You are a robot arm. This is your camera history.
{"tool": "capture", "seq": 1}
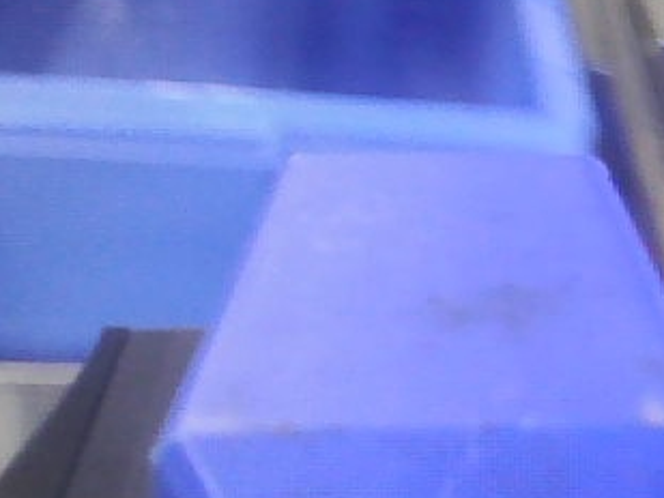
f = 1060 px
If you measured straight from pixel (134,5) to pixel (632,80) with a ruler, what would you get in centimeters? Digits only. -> 34
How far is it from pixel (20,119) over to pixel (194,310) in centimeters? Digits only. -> 12
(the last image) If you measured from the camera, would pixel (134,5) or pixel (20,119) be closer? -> pixel (20,119)
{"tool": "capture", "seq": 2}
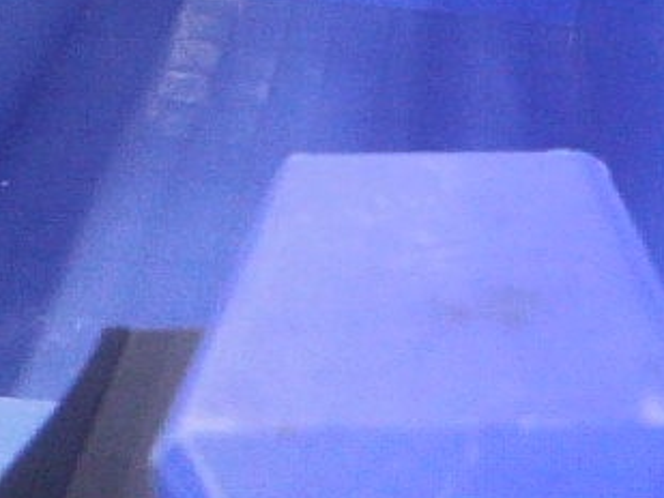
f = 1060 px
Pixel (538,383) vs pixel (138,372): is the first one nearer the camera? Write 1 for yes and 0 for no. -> 1
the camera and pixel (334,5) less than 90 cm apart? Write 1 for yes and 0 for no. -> 1
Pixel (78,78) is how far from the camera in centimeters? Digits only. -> 60
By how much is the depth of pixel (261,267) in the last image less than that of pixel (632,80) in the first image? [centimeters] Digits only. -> 59
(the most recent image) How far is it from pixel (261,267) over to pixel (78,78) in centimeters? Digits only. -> 54
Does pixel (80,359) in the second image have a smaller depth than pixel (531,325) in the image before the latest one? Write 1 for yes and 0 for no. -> 0
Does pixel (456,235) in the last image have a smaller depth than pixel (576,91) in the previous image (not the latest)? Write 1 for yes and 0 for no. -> 1
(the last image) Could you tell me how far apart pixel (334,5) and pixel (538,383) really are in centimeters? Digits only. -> 61
